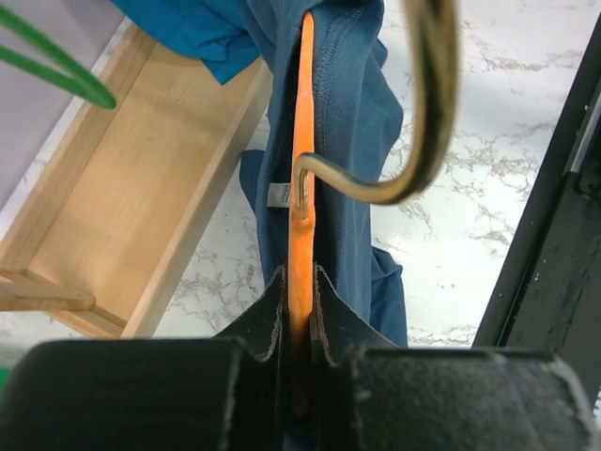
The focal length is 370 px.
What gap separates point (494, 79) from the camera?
21.16 inches

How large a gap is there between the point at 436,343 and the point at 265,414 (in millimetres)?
459

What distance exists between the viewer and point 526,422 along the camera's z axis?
31 mm

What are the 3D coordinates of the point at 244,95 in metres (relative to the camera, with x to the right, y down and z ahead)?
(-0.094, -0.201, 0.562)

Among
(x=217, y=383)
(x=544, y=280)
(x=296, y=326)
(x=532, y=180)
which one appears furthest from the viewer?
(x=532, y=180)

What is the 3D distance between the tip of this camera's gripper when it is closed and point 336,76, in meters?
0.088

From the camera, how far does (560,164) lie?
50.5cm

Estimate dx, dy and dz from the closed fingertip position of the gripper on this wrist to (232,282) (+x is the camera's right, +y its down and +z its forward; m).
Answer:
(-0.100, 0.058, 0.360)

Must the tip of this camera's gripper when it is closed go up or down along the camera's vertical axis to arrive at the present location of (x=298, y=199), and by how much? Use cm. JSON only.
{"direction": "up", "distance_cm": 2.7}

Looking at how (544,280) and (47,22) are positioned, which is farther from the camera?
(47,22)

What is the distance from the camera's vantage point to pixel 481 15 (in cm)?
56.2

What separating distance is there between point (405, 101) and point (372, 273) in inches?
10.49

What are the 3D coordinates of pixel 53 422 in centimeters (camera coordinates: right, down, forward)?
(-2.1, 1.6, 3.1)

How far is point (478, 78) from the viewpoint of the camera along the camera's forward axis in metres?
0.540

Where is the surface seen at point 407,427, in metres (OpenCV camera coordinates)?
(0.008, 0.017, 0.030)

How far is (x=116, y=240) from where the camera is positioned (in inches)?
21.01

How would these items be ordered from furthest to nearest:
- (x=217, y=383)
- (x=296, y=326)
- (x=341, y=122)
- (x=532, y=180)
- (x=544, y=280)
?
(x=532, y=180)
(x=544, y=280)
(x=341, y=122)
(x=296, y=326)
(x=217, y=383)

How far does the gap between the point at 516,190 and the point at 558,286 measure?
0.443ft

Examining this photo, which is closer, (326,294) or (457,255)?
(326,294)

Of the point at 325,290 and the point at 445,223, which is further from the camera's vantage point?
the point at 445,223

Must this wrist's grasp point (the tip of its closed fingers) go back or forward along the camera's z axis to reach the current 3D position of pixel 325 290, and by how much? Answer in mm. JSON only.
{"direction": "back", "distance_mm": 34}

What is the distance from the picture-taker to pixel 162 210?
53.7 centimetres

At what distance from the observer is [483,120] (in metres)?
0.525

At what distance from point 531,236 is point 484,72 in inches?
9.83

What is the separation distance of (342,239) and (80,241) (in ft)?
1.688

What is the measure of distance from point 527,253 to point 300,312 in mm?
485

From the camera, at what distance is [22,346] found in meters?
0.519
